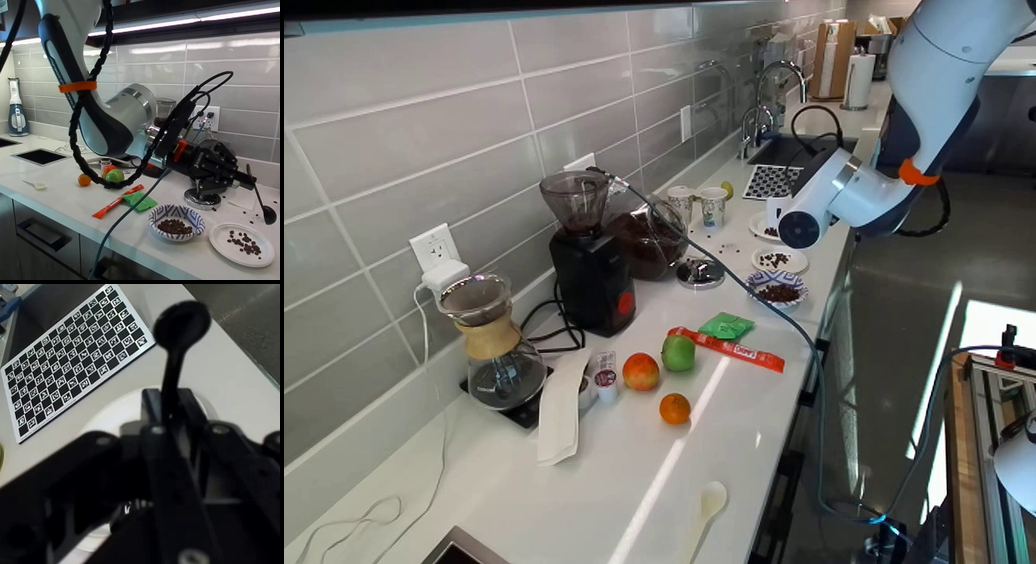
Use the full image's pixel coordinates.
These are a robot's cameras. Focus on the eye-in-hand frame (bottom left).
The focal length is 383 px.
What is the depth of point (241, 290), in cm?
225.9
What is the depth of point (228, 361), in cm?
47.8
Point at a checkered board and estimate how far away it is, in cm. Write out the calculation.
Pixel: (80, 357)
Edges: (8, 405), (135, 311)
Apparent span = √((135 − 8)² + (405 − 311)²) = 158 px
Real span ≈ 29.7 cm
Depth = focal length × real span ÷ apparent span = 383 × 29.7 ÷ 158 = 72.0 cm
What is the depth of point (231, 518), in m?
0.090
